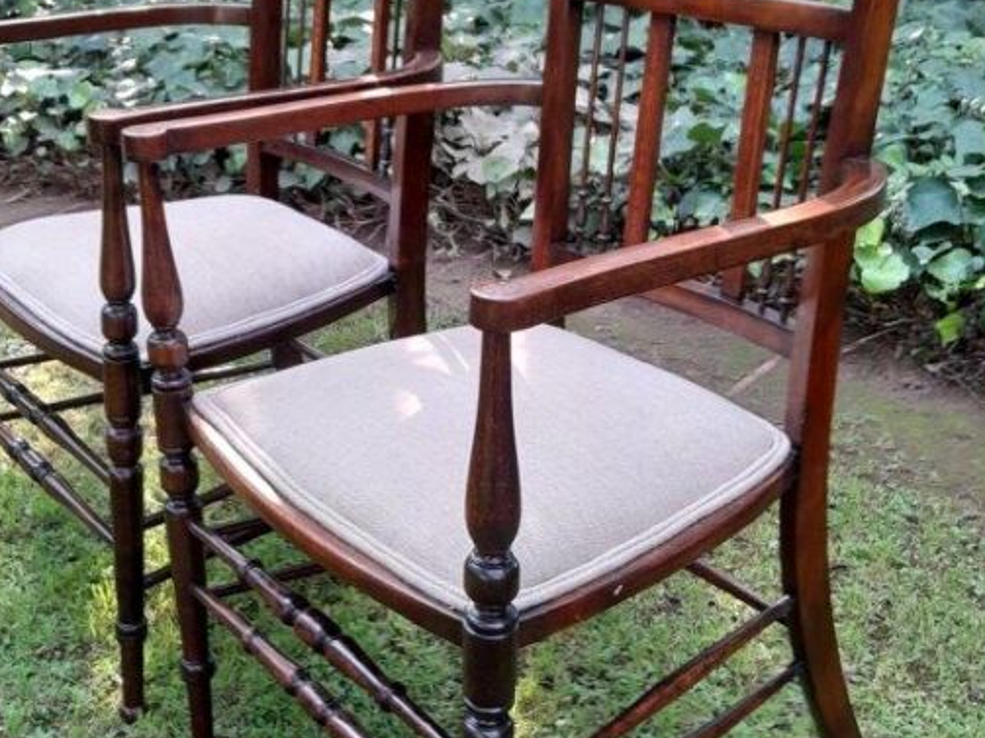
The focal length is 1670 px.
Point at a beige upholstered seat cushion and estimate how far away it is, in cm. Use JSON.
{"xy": [570, 451], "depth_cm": 142.5}
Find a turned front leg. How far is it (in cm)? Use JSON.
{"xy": [490, 711], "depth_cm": 129.0}
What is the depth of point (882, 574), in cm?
201.0
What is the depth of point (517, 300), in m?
1.199
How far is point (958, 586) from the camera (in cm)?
198.7
